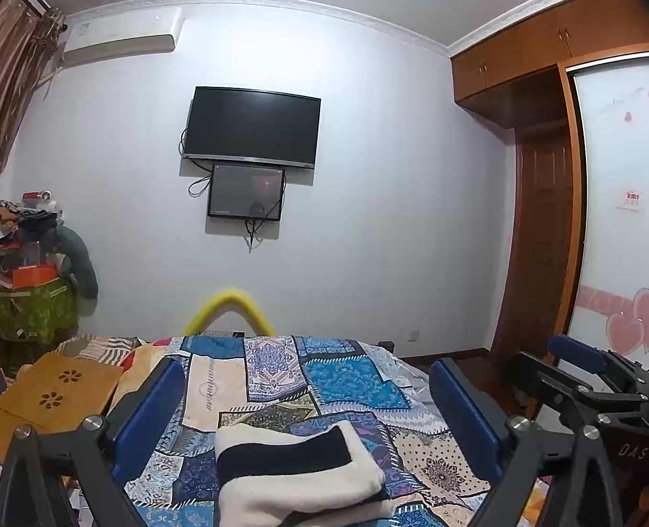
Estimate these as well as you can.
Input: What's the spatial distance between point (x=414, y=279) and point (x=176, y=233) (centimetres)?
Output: about 157 cm
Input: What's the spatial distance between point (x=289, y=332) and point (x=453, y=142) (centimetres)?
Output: about 182 cm
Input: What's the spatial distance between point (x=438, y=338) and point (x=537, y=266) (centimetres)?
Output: about 100 cm
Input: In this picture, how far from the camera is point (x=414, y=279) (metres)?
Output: about 2.00 m
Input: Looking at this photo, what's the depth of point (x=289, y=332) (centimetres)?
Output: about 178 cm
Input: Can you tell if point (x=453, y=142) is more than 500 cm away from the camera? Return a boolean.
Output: false
